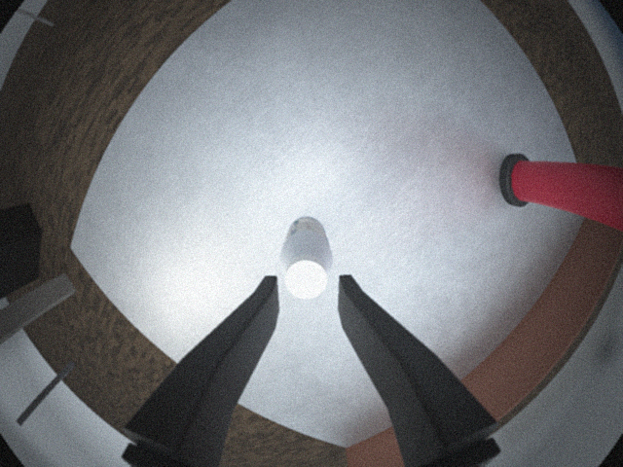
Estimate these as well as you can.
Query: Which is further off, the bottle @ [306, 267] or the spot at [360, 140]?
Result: Farther: the spot at [360, 140]
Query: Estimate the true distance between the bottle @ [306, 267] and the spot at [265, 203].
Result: Around 5.8 inches.
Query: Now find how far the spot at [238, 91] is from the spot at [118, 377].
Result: It comes to 95.2 inches.
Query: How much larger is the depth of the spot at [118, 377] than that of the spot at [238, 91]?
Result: 39.5 inches behind.
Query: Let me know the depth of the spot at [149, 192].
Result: Roughly 10.8 inches from the viewpoint.
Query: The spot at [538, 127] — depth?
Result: It's roughly 9.9 inches from the lens.
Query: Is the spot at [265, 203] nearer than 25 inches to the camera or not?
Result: yep
